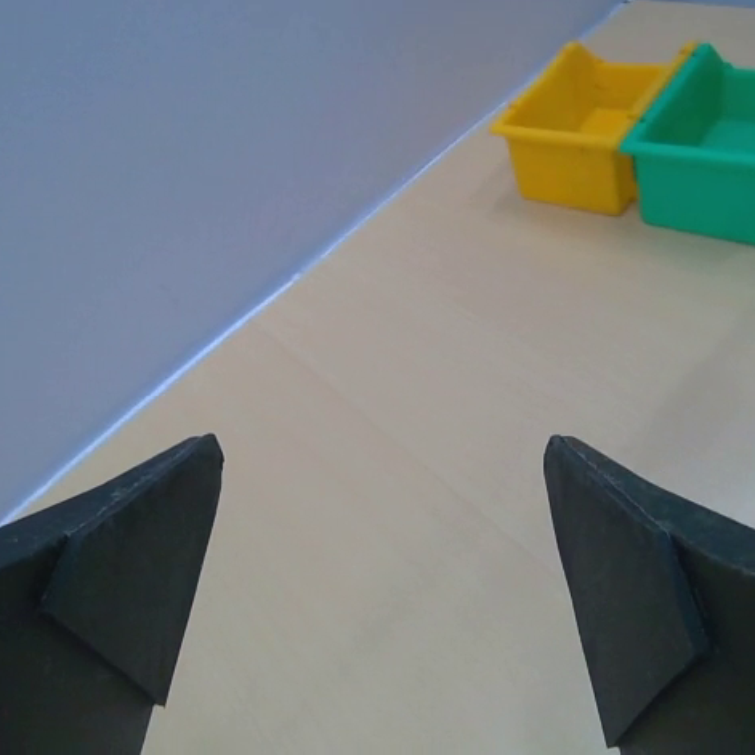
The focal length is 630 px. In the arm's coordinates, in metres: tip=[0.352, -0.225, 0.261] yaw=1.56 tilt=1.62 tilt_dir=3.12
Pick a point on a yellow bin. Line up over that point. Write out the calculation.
Yellow bin: pixel (565, 162)
Spot straight below the gripper: (554, 710)
Gap right in the picture ≈ 0.082 m
Gap up in the picture ≈ 0.387 m
Picture right, in the arm's axes = (cos(yaw), sin(yaw)) = (cos(1.56), sin(1.56)) = (0.011, 1.000)
Picture up, in the arm's axes = (-sin(yaw), cos(yaw)) = (-1.000, 0.011)
Move = gap right × picture right + gap up × picture up = 0.082 × (0.011, 1.000) + 0.387 × (-1.000, 0.011) = (-0.386, 0.086) m
New position = tip + move = (0.352, -0.225) + (-0.386, 0.086) = (-0.034, -0.139) m
Distance to move = √((-0.386)² + 0.086²) = 0.395 m
Lined up to begin with (within 0.02 m)? 0.395 ≥ 0.02, so no
